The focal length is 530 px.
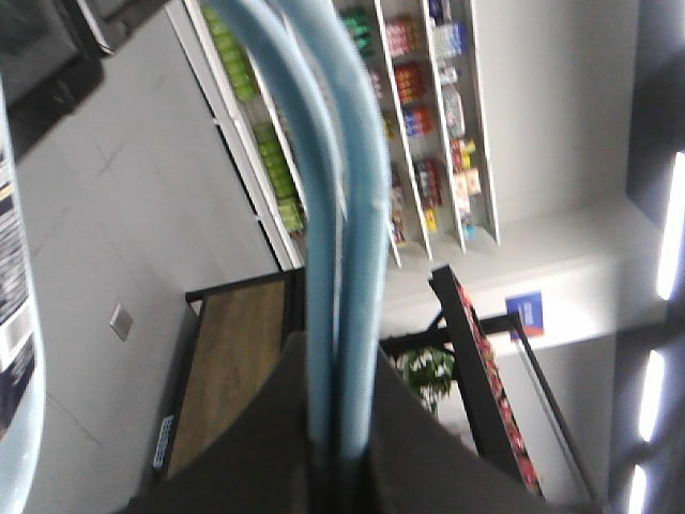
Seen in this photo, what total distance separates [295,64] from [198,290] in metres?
2.72

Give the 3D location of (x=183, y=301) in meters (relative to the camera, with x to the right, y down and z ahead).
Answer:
(-0.736, 0.341, 2.659)

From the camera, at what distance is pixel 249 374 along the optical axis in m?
2.15

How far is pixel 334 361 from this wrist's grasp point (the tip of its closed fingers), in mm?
43

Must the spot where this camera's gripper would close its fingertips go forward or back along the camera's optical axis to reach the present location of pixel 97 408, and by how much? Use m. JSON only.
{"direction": "forward", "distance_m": 1.696}

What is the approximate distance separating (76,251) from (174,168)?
3.663 feet

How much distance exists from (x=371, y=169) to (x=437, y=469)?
0.04 m

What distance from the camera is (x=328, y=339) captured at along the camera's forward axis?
78 millimetres

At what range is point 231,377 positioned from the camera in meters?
2.17

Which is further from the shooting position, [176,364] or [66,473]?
[176,364]

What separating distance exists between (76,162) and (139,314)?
662 mm

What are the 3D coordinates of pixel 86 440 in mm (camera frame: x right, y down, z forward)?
(-789, 670, 1722)

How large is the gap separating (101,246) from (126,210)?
298 millimetres

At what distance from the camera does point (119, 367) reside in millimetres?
1996

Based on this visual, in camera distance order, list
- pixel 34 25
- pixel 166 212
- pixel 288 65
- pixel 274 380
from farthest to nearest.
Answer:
pixel 166 212
pixel 34 25
pixel 274 380
pixel 288 65

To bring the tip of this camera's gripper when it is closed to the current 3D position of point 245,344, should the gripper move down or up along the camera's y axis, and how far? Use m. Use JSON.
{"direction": "down", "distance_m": 0.450}

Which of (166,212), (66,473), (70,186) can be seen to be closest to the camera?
(66,473)

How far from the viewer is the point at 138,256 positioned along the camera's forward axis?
2.32 meters

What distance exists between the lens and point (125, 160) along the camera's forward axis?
2.42 metres

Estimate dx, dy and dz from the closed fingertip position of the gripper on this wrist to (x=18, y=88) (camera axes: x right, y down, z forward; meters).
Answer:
(-0.300, -0.170, 0.392)

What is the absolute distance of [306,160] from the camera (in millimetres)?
75

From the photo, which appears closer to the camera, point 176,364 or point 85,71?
point 85,71

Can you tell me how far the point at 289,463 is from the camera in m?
0.07

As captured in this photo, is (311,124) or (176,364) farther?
(176,364)

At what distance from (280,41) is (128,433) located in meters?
2.16

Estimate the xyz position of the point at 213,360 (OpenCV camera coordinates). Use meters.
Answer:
(-0.502, 0.546, 2.279)

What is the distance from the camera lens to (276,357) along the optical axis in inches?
85.83
